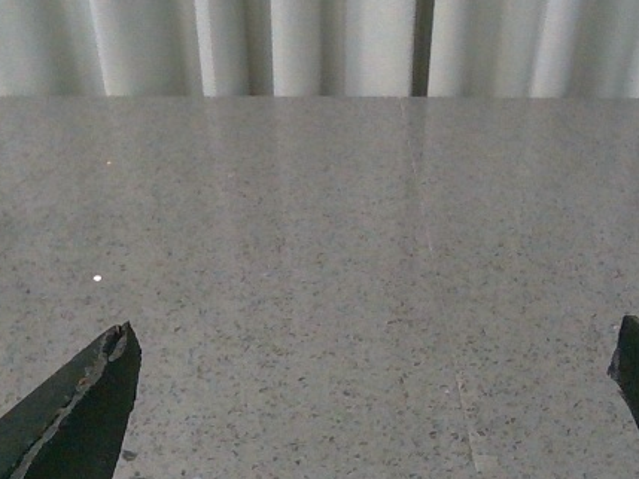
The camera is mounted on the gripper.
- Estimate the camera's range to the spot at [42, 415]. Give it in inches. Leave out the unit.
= 3.0
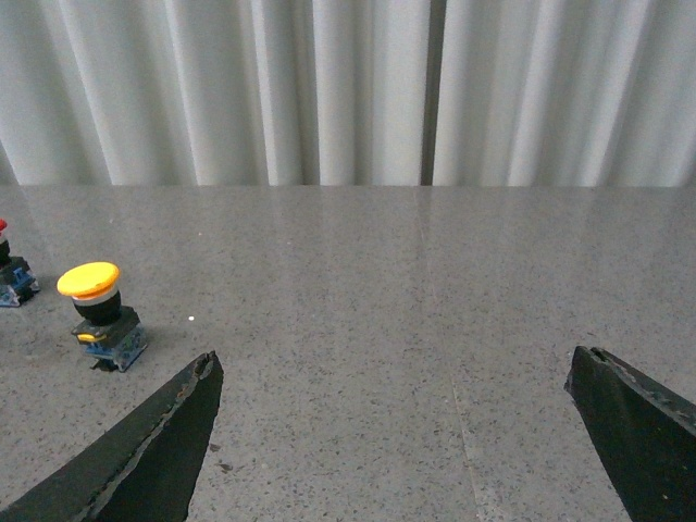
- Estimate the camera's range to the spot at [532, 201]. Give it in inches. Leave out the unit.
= 24.1
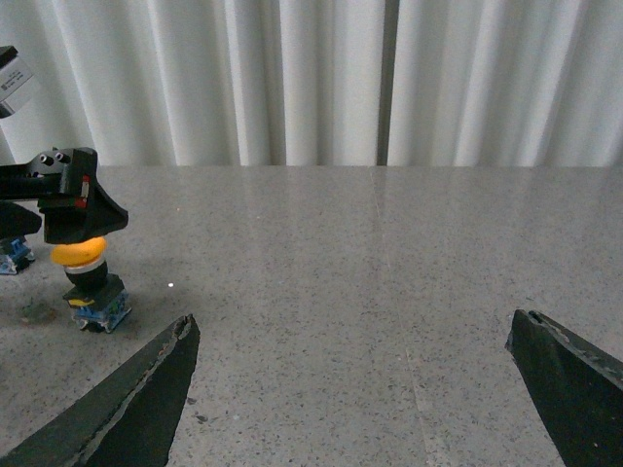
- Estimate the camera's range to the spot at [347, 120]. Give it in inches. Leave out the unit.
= 26.1
